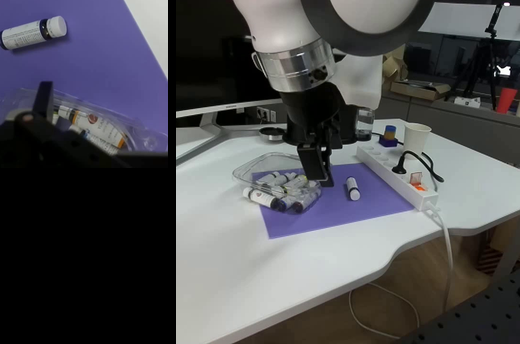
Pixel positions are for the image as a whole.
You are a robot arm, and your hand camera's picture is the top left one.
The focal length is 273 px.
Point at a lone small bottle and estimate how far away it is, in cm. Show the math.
Location: (31, 33)
Endpoints: (30, 22), (35, 44)
Size in the image = √((35 - 30)² + (44 - 22)²) = 23 px
Physical size ≈ 2.4 cm
Depth = focal length × physical size / size in the image = 273 × 2.4 / 23 = 28.5 cm
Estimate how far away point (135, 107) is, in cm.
28.6
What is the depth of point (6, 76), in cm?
34.2
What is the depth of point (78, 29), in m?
0.30
